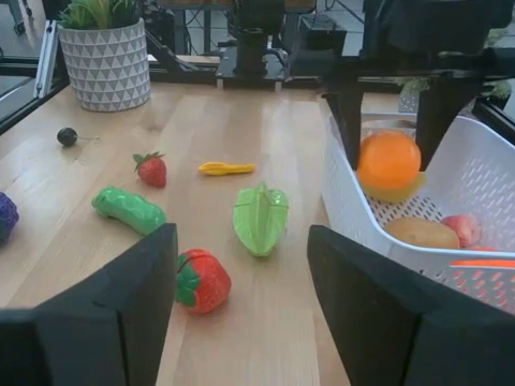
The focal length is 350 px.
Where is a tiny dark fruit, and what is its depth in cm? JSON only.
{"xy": [67, 135], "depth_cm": 46.5}
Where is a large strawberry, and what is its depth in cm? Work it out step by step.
Position in the image: (203, 279)
Endpoints: (203, 250), (203, 312)
Span in pixels = 312 - 250 = 62 px
True span ~ 4.4 cm
Depth = focal length * true span / span in pixels = 350 * 4.4 / 62 = 24.8 cm
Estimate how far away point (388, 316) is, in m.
0.069
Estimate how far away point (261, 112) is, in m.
0.563
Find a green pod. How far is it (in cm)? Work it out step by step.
Position in the image: (117, 204)
Endpoints: (124, 222), (136, 196)
Span in pixels = sqrt((136 - 124)**2 + (222 - 196)**2) = 29 px
True span ~ 2.7 cm
Depth = focal length * true span / span in pixels = 350 * 2.7 / 29 = 32.6 cm
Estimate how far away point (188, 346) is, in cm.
24.4
